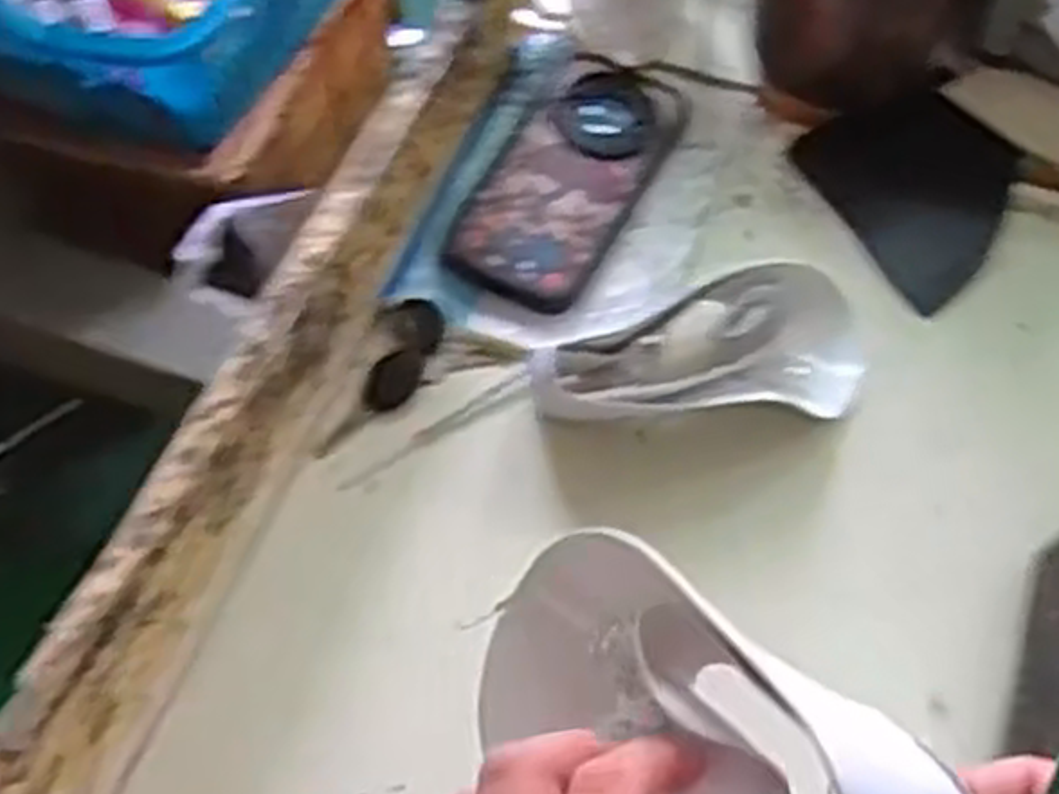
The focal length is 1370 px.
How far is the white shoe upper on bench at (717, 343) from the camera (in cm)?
70.1
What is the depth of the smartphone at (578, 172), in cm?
76.8
